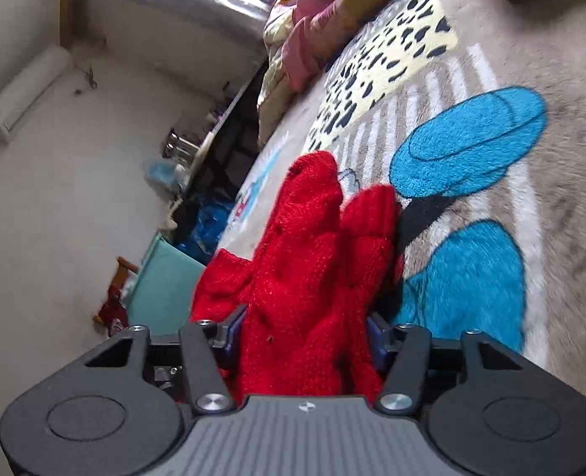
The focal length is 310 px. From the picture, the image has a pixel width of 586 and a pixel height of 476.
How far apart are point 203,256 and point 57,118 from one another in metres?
1.55

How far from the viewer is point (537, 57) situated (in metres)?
0.11

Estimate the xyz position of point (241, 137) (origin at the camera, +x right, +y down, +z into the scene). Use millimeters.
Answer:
(-379, -734, 2182)

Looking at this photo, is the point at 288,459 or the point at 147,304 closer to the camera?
the point at 288,459

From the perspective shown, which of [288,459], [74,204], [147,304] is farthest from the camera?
[74,204]

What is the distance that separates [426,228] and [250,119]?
2.28 m

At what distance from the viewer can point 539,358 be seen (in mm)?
70

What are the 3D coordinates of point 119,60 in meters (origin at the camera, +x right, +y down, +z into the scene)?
(-1.397, -1.395, 1.894)

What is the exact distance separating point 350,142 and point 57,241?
6.111 ft

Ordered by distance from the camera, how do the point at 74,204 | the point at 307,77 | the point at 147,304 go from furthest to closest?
the point at 74,204 → the point at 147,304 → the point at 307,77

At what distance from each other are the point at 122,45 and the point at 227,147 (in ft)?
4.12

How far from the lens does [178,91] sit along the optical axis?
2.07 meters

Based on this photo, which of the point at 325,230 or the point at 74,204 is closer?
the point at 325,230

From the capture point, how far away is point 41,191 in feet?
4.81

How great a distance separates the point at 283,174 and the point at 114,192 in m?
1.62

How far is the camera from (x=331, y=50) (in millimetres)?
658

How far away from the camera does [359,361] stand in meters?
0.10

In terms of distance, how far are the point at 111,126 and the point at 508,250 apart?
2.27 m

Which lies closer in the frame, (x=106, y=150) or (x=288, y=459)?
(x=288, y=459)

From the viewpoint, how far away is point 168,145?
170.3 centimetres

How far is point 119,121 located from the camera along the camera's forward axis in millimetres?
1810

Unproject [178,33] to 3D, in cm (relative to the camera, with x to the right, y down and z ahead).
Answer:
(-79.3, -137.7, 167.0)

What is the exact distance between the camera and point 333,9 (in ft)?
1.86
